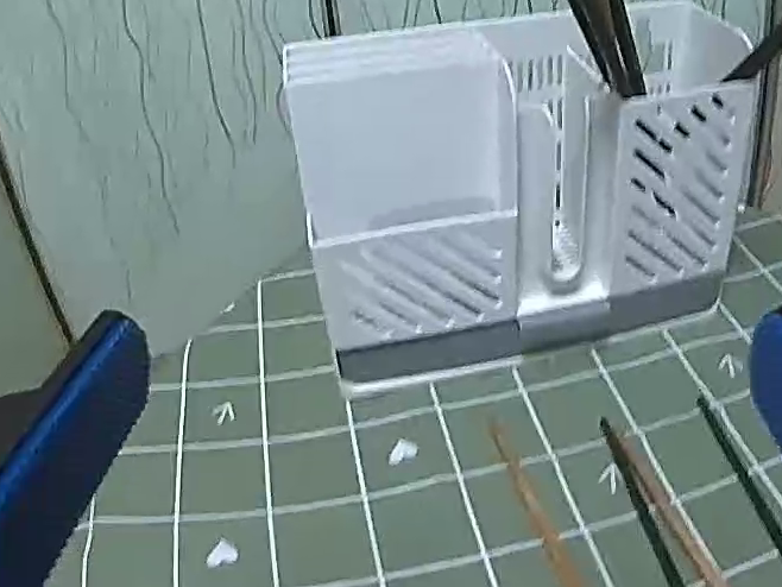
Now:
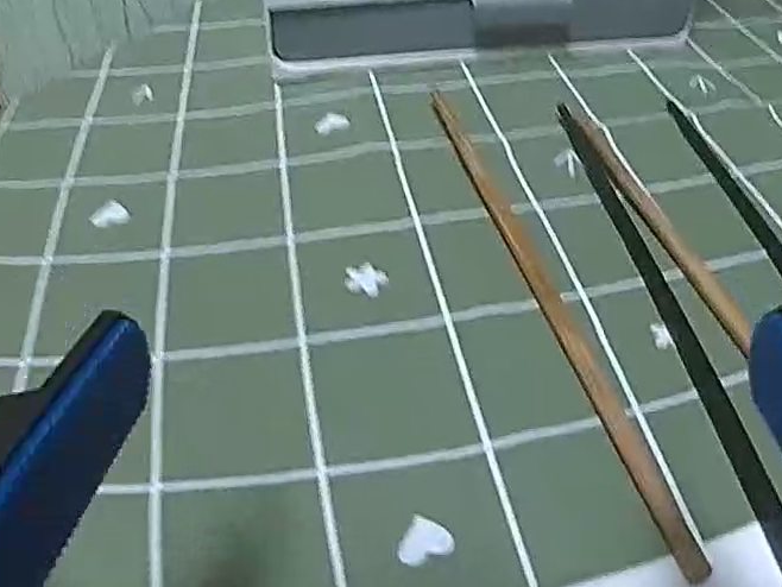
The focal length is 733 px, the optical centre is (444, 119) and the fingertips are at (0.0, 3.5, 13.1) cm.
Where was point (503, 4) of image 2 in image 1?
[547, 321]
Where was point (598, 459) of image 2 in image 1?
out of view
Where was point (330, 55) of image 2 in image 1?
[394, 375]
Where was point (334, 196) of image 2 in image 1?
[412, 533]
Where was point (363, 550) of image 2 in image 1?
out of view
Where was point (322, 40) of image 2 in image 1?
[386, 365]
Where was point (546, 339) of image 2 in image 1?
out of view
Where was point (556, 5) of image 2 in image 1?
[596, 315]
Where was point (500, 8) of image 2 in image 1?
[545, 326]
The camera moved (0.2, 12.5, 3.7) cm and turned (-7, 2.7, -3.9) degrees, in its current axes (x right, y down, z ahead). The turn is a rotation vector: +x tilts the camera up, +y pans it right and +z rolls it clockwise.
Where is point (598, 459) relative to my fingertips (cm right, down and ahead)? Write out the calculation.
Match in image 1: out of view, so can't triangulate
Estimated depth ≈ 19.6 cm
Right of the camera ≈ 4.5 cm
Down from the camera ≈ 10.0 cm
Offset = (right, down, depth) - fingertips = (4.5, 10.0, 19.6) - (0.0, 3.5, 13.1) = (4.5, 6.5, 6.5) cm
Between the fingers? no
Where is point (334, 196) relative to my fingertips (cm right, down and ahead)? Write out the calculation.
Match in image 1: (412, 533)
Lens distortion: too large to triangulate
Estimated depth ≈ 29.3 cm
Right of the camera = (x - centre x) × depth / focal length = (334 - 444) × 29.3 / 733 = -4.4 cm
Down from the camera = (y - centre y) × depth / focal length = (196 - 119) × 29.3 / 733 = 3.1 cm
Offset = (right, down, depth) - fingertips = (-4.4, 3.1, 29.3) - (0.0, 3.5, 13.1) = (-4.4, -0.4, 16.2) cm
Between the fingers? no
